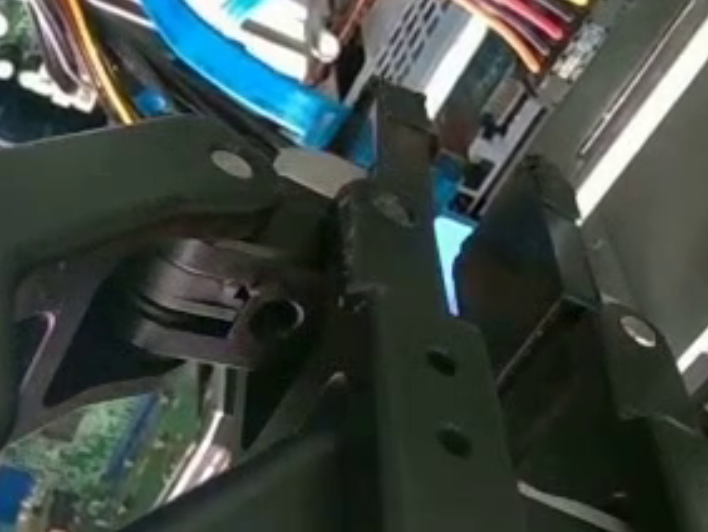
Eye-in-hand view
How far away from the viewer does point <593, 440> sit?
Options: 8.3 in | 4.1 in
4.1 in
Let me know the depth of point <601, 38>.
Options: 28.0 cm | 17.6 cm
17.6 cm
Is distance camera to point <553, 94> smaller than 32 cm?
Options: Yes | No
Yes
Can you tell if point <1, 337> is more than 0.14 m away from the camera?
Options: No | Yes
No
